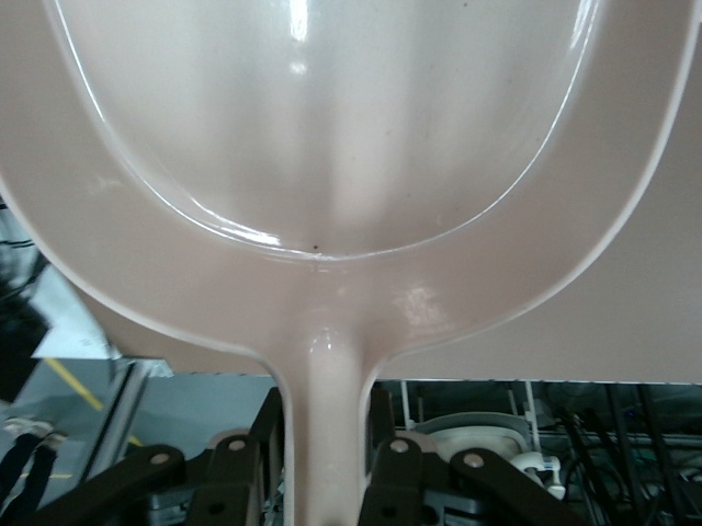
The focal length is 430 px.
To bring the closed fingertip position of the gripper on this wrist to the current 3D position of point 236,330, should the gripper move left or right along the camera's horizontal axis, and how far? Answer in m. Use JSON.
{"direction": "left", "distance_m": 0.032}

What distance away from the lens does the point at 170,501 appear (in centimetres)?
10.5

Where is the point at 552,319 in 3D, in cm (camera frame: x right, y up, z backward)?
(25.0, -6.5, -53.5)

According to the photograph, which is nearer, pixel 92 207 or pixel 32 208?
pixel 32 208

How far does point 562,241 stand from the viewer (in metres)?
0.156

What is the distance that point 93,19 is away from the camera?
0.158m

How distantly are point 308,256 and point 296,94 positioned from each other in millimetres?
69

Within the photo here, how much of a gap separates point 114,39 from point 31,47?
0.027 meters

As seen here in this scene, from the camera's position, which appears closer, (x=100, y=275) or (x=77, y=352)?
(x=100, y=275)

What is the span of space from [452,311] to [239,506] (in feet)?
0.336

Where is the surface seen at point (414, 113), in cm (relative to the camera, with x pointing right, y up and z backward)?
(2.5, 6.4, -17.5)

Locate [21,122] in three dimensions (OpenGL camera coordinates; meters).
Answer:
(-0.111, 0.049, -0.141)

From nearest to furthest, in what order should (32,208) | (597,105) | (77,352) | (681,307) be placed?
1. (32,208)
2. (597,105)
3. (681,307)
4. (77,352)

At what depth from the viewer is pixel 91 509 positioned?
9.0cm

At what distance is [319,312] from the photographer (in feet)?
0.555

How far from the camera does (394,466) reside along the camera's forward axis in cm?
10.7

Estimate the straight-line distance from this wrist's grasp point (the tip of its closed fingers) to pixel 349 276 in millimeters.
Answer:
62

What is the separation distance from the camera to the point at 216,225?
18.9 cm

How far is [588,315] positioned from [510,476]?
49.4 cm

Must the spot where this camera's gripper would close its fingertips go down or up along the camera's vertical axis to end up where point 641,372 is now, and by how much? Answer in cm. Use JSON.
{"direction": "down", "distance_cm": 9.1}

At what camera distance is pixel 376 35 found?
0.539ft

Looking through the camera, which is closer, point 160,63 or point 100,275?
point 100,275

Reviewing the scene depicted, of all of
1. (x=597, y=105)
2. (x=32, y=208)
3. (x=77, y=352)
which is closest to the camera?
(x=32, y=208)

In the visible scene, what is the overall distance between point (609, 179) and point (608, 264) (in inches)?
14.43

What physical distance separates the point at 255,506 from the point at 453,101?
15.8 centimetres

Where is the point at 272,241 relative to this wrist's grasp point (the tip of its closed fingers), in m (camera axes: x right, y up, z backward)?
(-0.027, 0.074, -0.028)

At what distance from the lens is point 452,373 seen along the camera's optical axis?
637mm
